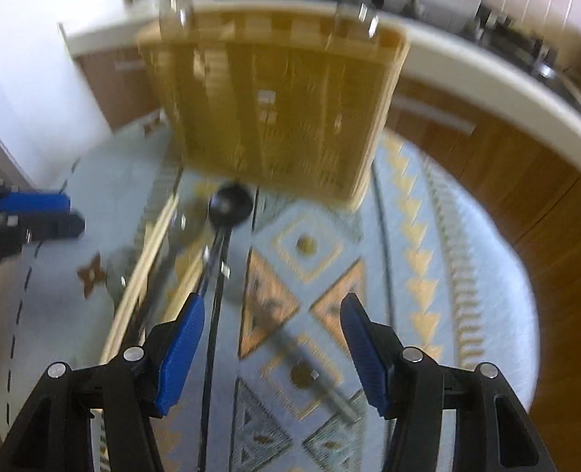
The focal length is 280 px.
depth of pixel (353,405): 17 cm
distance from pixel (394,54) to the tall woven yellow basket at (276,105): 8 cm
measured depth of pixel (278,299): 21 cm
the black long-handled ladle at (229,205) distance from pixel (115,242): 12 cm
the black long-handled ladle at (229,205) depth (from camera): 23 cm
